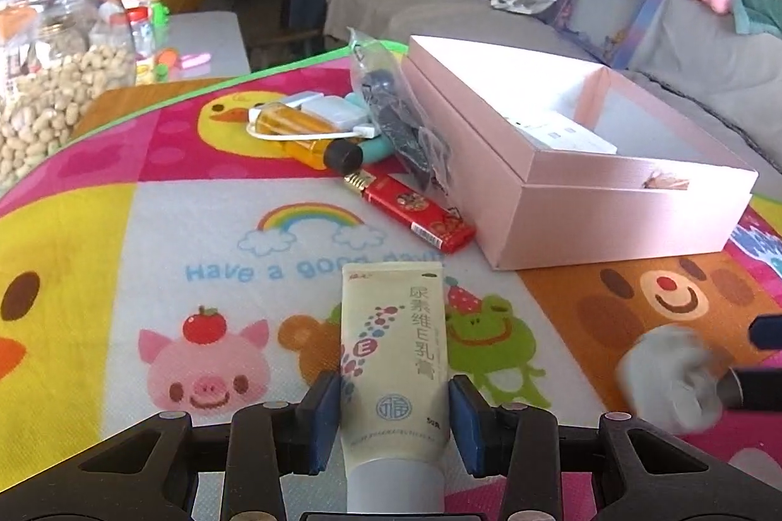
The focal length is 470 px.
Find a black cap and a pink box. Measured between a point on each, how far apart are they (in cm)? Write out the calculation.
Black cap: at (343, 156), depth ≈ 27.1 cm
Pink box: at (542, 207), depth ≈ 21.3 cm
Offset in the image plane ≈ 10.6 cm
Depth offset = 27.1 - 21.3 = 5.8 cm
Total distance = √(offset in the image plane² + depth offset²) = √(10.6² + 5.8²) = 12.1 cm
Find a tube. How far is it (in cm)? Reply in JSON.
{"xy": [395, 409], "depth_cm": 13.0}
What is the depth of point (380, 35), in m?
1.25
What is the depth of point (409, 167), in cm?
27.3
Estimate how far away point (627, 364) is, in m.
0.18
